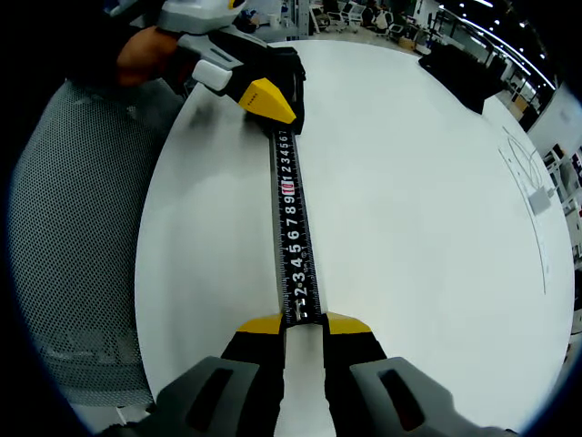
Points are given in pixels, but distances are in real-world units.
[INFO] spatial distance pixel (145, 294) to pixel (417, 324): 24.0 centimetres
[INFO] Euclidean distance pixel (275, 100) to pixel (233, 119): 10.1 centimetres
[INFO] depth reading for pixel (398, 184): 16.5 centimetres
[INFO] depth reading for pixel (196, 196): 16.5 centimetres
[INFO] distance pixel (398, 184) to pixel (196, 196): 19.4 centimetres
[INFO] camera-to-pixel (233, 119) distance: 20.6 centimetres
